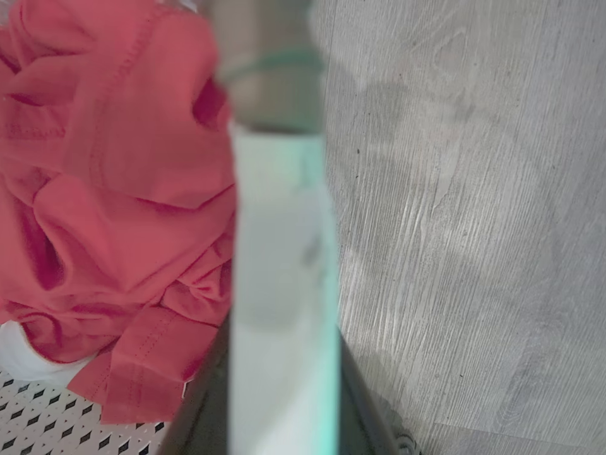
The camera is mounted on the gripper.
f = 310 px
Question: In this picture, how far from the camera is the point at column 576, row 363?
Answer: 34.6 centimetres

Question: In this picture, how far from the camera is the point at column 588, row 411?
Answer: 35.7 centimetres

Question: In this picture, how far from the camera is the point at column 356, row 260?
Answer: 34.6 centimetres

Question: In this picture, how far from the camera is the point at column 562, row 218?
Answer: 31.7 centimetres

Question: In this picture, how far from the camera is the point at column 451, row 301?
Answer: 34.4 centimetres

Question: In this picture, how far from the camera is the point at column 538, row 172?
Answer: 31.2 centimetres

